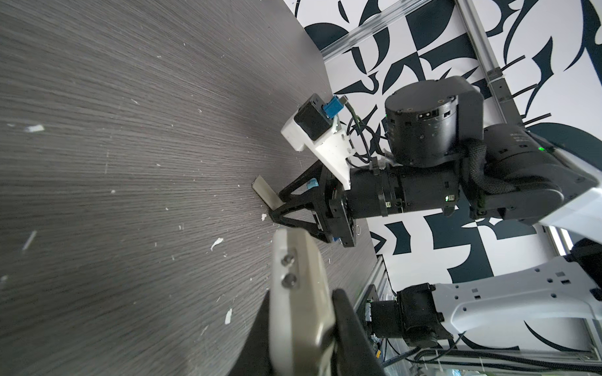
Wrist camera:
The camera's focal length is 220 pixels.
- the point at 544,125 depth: 56.6 centimetres
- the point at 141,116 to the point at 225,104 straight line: 10.5 centimetres
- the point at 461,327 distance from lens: 37.1 centimetres
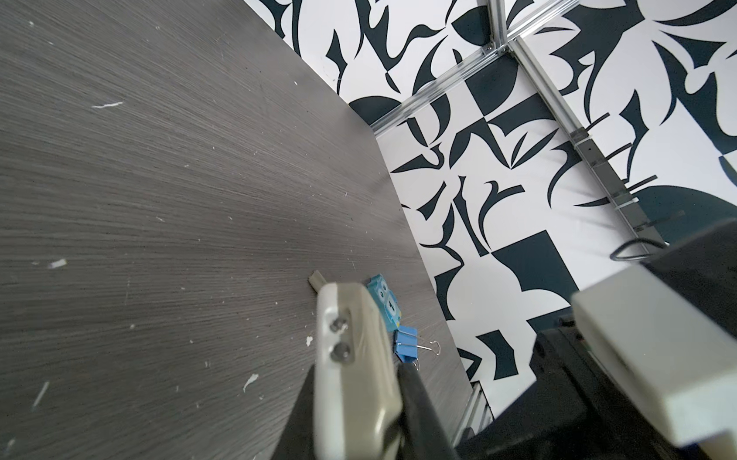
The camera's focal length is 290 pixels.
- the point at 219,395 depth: 19.4 centimetres
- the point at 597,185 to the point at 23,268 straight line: 87.9 centimetres
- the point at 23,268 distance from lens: 13.6 centimetres
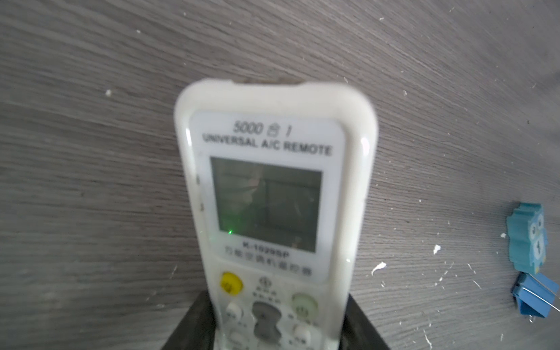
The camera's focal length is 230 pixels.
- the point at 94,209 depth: 9.0 centimetres
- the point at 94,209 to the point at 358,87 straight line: 16.1 centimetres
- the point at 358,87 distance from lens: 15.7 centimetres
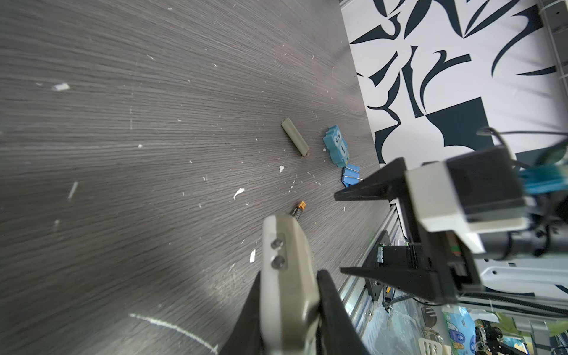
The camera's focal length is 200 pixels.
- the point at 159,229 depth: 14.0 centimetres
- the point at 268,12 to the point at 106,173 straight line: 31.1 centimetres
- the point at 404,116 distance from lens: 66.8 centimetres
